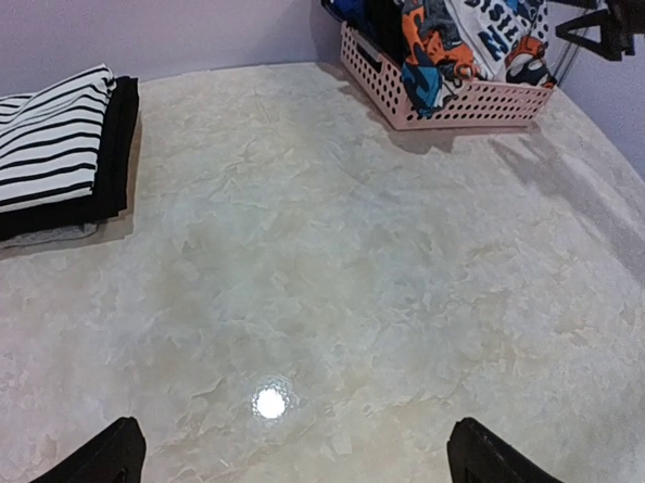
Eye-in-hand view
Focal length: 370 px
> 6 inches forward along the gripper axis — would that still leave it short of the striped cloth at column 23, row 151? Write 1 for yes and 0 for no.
1
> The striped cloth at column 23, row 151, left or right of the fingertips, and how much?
Left by 9.7 inches
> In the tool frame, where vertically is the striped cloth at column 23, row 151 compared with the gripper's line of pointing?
Up by 2.4 inches
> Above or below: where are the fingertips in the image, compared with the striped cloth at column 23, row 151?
Below
